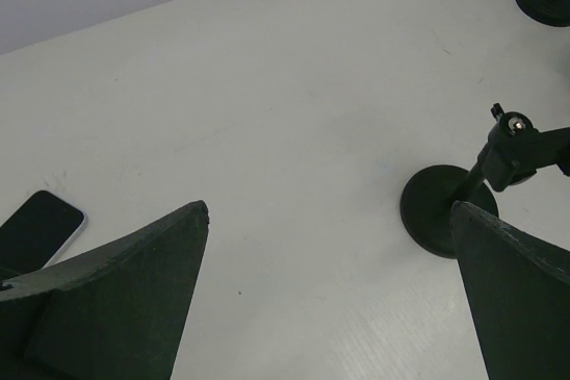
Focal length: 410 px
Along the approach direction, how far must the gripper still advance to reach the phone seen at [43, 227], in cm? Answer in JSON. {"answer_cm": 13.2}
